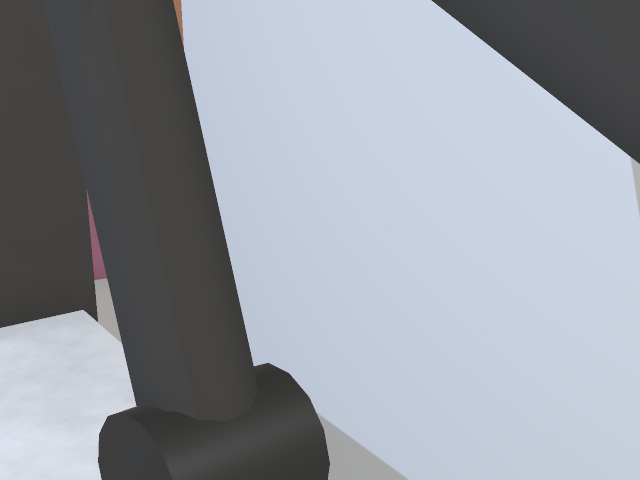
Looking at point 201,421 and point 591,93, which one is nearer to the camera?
point 591,93

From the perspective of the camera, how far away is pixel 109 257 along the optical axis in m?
0.459

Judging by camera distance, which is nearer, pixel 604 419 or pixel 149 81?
pixel 149 81

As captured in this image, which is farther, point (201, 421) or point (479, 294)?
point (479, 294)

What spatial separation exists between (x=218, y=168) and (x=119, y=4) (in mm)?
511

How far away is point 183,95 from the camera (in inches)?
18.04

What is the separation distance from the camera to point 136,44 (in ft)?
1.460

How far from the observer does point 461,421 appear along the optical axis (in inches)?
28.20

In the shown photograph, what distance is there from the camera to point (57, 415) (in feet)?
2.548

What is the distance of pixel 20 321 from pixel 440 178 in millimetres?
410

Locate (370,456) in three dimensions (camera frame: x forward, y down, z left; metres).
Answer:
(0.822, 0.153, -0.036)

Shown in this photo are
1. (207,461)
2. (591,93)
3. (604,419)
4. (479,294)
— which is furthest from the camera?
(479,294)

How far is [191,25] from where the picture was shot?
948 millimetres

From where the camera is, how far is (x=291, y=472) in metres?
0.466

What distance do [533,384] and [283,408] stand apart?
22.3 cm

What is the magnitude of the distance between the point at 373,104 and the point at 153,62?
305 mm

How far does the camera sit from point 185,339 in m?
0.452

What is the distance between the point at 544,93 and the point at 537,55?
35.6cm

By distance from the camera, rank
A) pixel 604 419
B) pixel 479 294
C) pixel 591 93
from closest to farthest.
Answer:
pixel 591 93 < pixel 604 419 < pixel 479 294

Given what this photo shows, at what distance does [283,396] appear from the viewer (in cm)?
47.6

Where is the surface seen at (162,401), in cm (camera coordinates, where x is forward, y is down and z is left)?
(45.6, 6.4, 6.2)

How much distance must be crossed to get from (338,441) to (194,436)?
1.389 feet

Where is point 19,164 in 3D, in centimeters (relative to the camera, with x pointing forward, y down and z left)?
(90.0, -5.9, 23.3)
